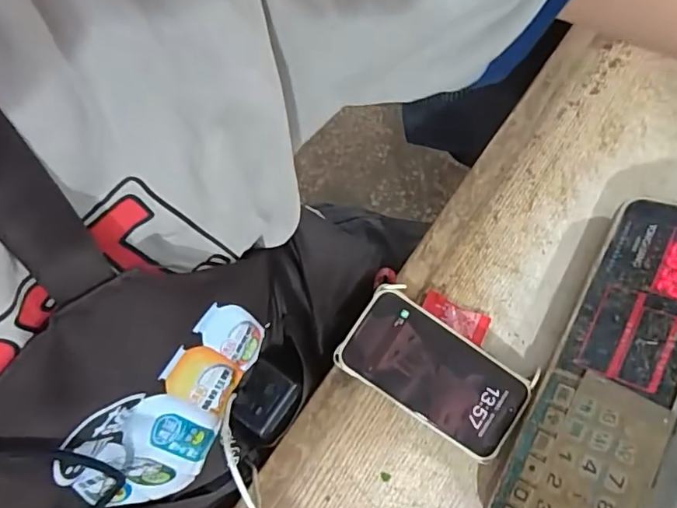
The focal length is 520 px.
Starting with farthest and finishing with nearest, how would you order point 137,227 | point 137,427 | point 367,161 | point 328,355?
point 367,161 > point 328,355 > point 137,427 > point 137,227

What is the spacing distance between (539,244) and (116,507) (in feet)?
1.430

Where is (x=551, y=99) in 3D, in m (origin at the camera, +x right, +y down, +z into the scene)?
(0.227, -0.164, 0.533)

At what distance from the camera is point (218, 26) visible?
0.649ft

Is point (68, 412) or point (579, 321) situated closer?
point (68, 412)

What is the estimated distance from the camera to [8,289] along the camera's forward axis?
209 millimetres

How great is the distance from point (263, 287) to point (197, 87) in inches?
9.88

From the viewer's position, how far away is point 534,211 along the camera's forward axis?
20.40 inches

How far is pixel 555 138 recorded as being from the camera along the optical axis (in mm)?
535

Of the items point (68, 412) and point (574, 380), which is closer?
point (68, 412)

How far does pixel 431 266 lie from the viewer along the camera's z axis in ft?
1.605

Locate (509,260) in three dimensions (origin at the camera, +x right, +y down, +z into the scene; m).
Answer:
(0.172, 0.006, 0.507)

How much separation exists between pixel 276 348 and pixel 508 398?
0.215 meters

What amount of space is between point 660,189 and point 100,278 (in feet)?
1.736

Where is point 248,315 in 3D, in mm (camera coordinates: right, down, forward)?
(-66, 46, 402)

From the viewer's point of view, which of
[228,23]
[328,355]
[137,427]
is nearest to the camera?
[228,23]

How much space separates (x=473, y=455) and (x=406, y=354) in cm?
10.7

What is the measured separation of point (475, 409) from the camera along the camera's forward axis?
1.471ft

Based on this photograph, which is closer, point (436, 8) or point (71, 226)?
point (71, 226)

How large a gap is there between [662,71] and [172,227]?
1.836 ft

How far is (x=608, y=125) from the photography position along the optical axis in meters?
0.536

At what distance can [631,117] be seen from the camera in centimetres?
53.9

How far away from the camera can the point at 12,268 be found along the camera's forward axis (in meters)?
0.207
